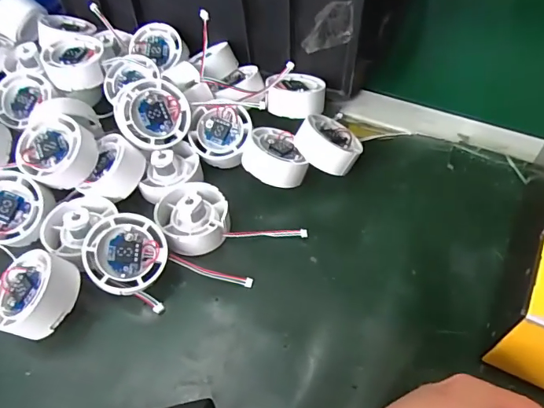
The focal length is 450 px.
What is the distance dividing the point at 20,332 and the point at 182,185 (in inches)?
5.87

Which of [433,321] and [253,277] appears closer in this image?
[433,321]

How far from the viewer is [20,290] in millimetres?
308

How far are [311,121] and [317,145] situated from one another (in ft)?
0.079

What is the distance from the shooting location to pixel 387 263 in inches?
12.98

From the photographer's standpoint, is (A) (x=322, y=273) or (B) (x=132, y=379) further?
(A) (x=322, y=273)

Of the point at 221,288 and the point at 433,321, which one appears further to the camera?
the point at 221,288

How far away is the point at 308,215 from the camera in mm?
372

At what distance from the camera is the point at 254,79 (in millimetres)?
410

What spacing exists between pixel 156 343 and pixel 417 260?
0.195 metres

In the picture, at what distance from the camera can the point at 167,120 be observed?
370 millimetres

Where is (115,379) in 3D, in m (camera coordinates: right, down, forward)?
(-0.104, 0.117, 0.303)

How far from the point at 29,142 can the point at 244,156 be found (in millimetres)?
166

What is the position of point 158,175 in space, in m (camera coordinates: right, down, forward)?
(-0.093, -0.023, 0.380)

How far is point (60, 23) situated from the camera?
1.531 ft

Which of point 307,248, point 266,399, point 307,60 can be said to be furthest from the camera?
point 307,60

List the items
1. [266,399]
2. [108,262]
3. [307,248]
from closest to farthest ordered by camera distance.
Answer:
[266,399], [108,262], [307,248]

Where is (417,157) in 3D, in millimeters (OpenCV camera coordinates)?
(128, -41, 391)

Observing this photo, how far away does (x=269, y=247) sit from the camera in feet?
1.159

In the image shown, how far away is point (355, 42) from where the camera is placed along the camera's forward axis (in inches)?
15.11

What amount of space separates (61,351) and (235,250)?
0.138 meters

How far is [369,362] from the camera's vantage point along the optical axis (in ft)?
0.931
